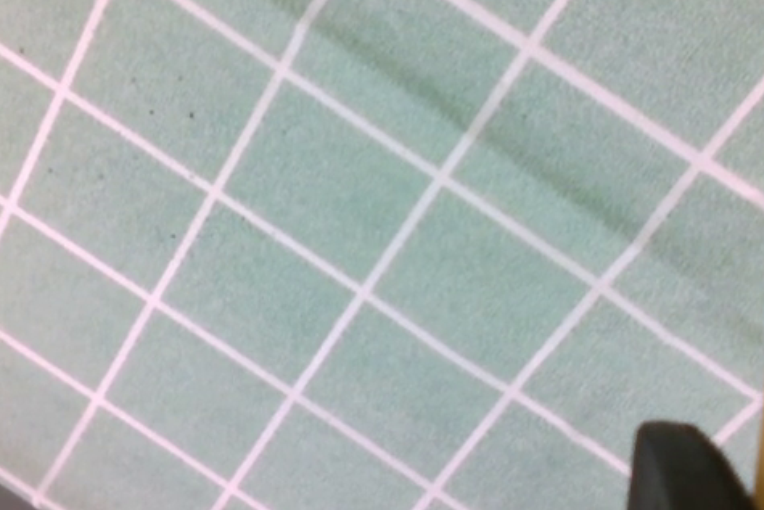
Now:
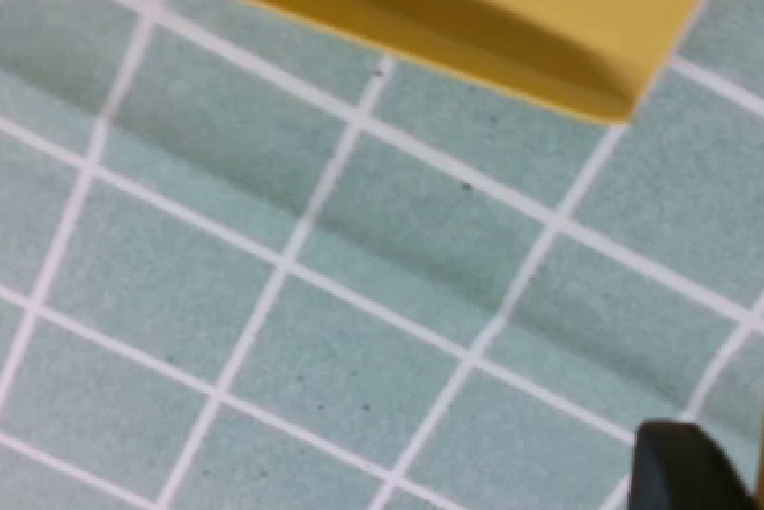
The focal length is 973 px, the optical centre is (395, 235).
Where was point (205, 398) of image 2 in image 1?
[50, 93]
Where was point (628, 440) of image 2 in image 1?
[418, 165]
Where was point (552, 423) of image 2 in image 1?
[351, 144]
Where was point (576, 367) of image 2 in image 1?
[373, 85]
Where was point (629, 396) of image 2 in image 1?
[420, 119]
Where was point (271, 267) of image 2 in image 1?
out of view
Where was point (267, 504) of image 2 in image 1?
[103, 207]
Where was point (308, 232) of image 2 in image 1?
out of view
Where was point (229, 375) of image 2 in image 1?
[71, 71]
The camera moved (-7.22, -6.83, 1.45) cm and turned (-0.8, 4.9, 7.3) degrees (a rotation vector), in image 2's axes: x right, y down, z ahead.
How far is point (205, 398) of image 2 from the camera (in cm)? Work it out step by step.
In image 1: (50, 93)
Lens distortion: small
With the camera's turn undone = (50, 93) rotated by (0.8, -4.9, -7.3) degrees = (-64, 126)
Shift in y = 126 - 398 = -272 px
Pixels from centre = 126 - 235 = -109 px
Depth = (focal length * move down - pixels from centre * move ahead) / shift = (973 * (-6.83) - (-109) * 1.45) / (-272) = (-6645.59 - (-158.05)) / (-272) = -6487.54 / (-272) = 23.9 cm
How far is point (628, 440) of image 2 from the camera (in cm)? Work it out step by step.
In image 1: (418, 165)
Lens distortion: small
With the camera's turn undone = (418, 165) rotated by (0.8, -4.9, -7.3) degrees = (325, 154)
Shift in x = 325 - 628 = -303 px
Pixels from centre = 325 - 395 = -70 px
Depth = (focal length * move right - pixels from centre * move ahead) / shift = (973 * (-7.22) - (-70) * 1.45) / (-303) = (-7025.06 - (-101.5)) / (-303) = -6923.56 / (-303) = 22.9 cm
